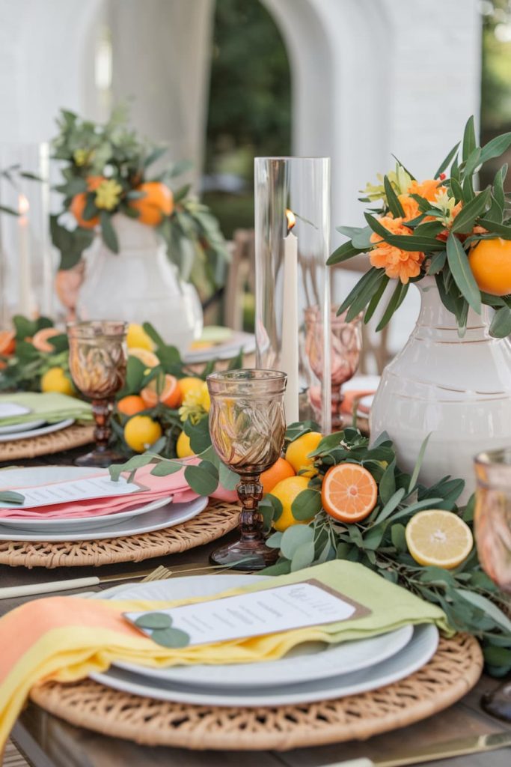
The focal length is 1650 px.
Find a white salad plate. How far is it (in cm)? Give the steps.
Pixel: (272, 689)
Edge pixels: (94, 673), (419, 667)
Apparent size = sqrt((419 - 94)**2 + (673 - 667)**2) = 325 px
Physical size ~ 24.2 cm
Depth = focal length * physical size / apparent size = 1650 * 24.2 / 325 = 122.9 cm
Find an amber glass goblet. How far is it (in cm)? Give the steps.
Pixel: (247, 451)
Edge pixels: (247, 370), (248, 569)
Apparent size = sqrt((248 - 247)**2 + (569 - 370)**2) = 199 px
Physical size ~ 18.1 cm
Depth = focal length * physical size / apparent size = 1650 * 18.1 / 199 = 150.1 cm
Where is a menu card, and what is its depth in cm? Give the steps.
Pixel: (259, 613)
Edge pixels: (131, 622), (368, 608)
Apparent size = sqrt((368 - 131)**2 + (622 - 608)**2) = 237 px
Physical size ~ 18.8 cm
Depth = focal length * physical size / apparent size = 1650 * 18.8 / 237 = 130.9 cm
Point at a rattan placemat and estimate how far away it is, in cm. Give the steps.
Pixel: (269, 720)
Edge pixels: (40, 705), (475, 683)
Apparent size = sqrt((475 - 40)**2 + (705 - 683)**2) = 436 px
Physical size ~ 31.5 cm
Depth = focal length * physical size / apparent size = 1650 * 31.5 / 436 = 119.2 cm
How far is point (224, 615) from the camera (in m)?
1.303
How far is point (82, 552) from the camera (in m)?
1.533
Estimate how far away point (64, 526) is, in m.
1.591
